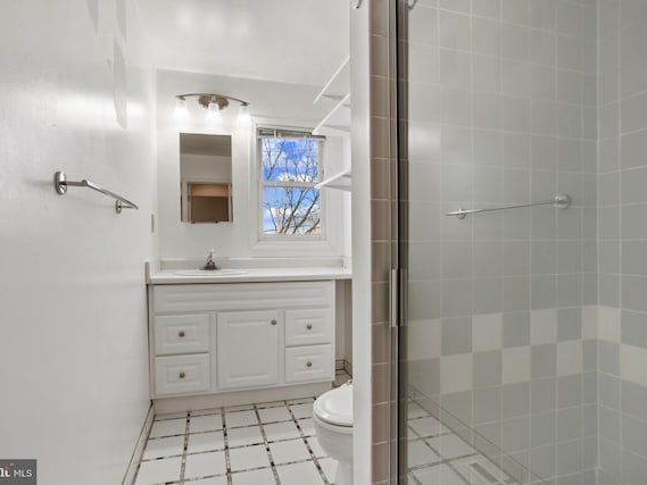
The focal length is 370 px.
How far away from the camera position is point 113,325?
57.7 inches

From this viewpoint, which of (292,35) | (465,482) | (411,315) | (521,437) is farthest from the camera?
(292,35)

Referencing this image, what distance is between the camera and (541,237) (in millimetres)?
675

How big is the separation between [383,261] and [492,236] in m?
0.32

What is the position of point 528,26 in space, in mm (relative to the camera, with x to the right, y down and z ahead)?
(377, -398, 690)

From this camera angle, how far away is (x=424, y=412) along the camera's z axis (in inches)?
38.5

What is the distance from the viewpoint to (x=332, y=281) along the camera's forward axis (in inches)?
104

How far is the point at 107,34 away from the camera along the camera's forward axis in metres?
1.44

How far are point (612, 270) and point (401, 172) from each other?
1.84 feet

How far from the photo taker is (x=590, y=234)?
0.60 meters

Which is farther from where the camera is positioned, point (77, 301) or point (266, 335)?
point (266, 335)

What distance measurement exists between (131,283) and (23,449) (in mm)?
1194

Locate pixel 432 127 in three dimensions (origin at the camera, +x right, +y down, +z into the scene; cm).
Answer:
(28, -29, 95)

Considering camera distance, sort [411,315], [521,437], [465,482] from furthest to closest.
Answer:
[411,315] > [465,482] > [521,437]

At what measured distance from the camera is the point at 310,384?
2689 mm

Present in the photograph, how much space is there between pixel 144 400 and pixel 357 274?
172 centimetres

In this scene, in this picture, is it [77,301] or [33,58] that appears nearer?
[33,58]

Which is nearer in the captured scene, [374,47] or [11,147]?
[11,147]

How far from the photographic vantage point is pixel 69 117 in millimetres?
1034

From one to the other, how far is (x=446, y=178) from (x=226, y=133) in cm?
249

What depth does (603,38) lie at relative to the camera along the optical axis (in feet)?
1.93

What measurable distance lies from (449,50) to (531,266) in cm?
55

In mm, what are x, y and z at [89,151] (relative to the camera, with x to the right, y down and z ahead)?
(-751, -291, 1194)
